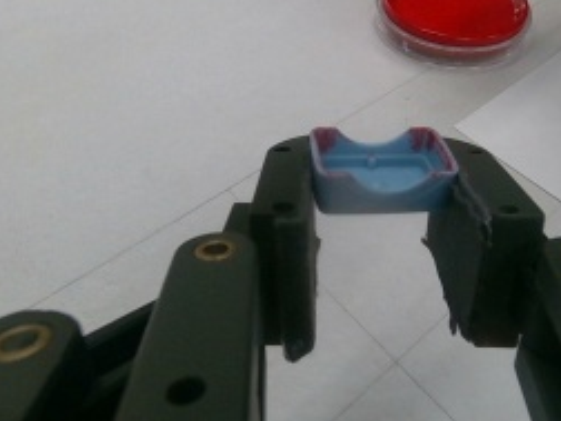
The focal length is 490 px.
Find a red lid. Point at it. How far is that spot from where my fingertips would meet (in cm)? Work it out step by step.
Where the fingertips would meet: at (362, 204), depth ~ 10.8 cm
Red lid: at (453, 3), depth ~ 25.2 cm
Forward = object depth - fingertip depth = 25.2 - 10.8 = 14.4 cm
Right of the fingertips ~ 5.4 cm
Down from the fingertips ~ -11.2 cm
Total distance = sqrt(forward**2 + right**2 + down**2) = sqrt(14.4**2 + 5.4**2 + (-11.2)**2) = 19.0 cm
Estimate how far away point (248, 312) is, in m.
0.063
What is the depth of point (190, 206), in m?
0.184
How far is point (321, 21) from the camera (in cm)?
25.9
